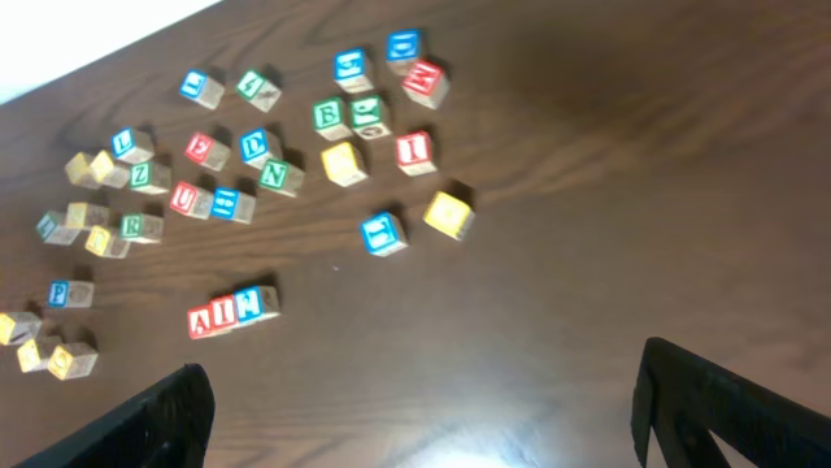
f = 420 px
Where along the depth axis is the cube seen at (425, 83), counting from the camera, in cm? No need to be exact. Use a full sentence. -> The camera is separated from the cube seen at (425, 83) by 40 centimeters.
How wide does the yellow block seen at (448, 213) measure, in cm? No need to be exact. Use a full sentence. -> A gripper closing on the yellow block seen at (448, 213) needs an opening of about 4 centimeters.
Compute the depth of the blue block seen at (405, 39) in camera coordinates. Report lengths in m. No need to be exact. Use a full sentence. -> The estimated depth of the blue block seen at (405, 39) from the camera is 0.41 meters.
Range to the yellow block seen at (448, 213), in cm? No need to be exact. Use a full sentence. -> Seen from the camera, the yellow block seen at (448, 213) lies at a depth of 37 centimeters.
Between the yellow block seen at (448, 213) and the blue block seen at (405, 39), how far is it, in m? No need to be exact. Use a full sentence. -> distance from the blue block seen at (405, 39) to the yellow block seen at (448, 213) is roughly 0.18 meters
